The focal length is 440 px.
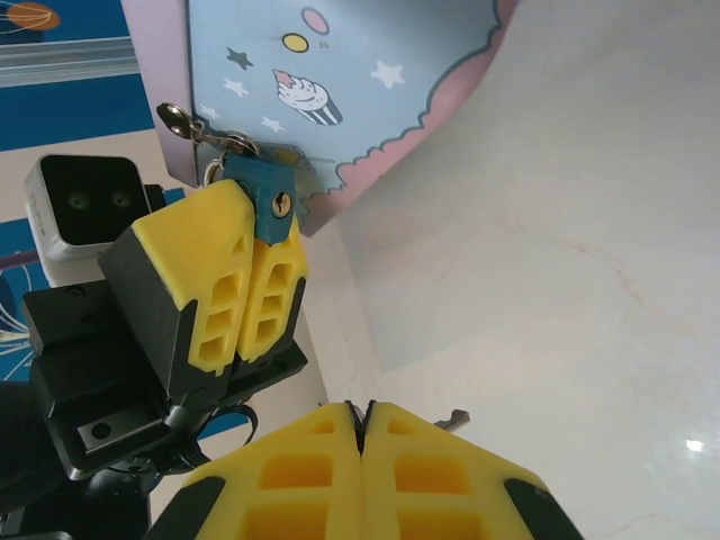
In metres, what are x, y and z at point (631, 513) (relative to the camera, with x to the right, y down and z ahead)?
(0.113, 0.100, 0.178)

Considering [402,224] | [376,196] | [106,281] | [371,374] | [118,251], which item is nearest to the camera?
[118,251]

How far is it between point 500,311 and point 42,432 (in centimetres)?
22.4

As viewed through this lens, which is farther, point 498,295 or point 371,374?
point 371,374

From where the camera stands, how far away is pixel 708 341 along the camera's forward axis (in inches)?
5.27

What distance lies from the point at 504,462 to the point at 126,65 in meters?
0.850

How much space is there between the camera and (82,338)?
16.2cm

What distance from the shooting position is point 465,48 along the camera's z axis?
0.083 meters

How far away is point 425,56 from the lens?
85mm

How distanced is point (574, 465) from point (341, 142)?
0.185 meters

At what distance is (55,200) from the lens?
0.595 feet

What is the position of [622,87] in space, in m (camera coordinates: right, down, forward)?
(0.084, -0.057, 0.138)

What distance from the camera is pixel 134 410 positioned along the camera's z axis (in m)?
0.163

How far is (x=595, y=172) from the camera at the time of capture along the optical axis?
0.155 metres

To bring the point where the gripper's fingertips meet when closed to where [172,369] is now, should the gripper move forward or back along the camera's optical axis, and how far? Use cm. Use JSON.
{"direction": "forward", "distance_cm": 4.7}

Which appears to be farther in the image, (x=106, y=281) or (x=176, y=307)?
(x=106, y=281)

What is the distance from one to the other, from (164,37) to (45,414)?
0.433 feet

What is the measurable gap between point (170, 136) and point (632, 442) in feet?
0.687

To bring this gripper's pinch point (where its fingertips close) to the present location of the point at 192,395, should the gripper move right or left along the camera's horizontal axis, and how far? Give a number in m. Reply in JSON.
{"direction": "left", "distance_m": 0.059}

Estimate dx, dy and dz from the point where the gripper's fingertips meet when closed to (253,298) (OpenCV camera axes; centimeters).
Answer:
(-3.8, -2.3, 6.2)

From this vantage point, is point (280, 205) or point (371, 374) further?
point (371, 374)

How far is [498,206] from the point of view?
0.209 m

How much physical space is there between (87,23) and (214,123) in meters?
0.701

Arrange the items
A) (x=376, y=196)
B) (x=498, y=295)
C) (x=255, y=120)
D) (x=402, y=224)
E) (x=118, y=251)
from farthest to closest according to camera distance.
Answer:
(x=376, y=196), (x=402, y=224), (x=498, y=295), (x=118, y=251), (x=255, y=120)

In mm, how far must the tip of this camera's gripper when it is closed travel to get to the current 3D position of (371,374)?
375

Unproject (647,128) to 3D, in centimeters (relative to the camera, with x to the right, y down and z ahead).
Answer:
(9.0, -4.3, 13.4)

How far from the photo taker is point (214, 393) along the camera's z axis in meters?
0.163
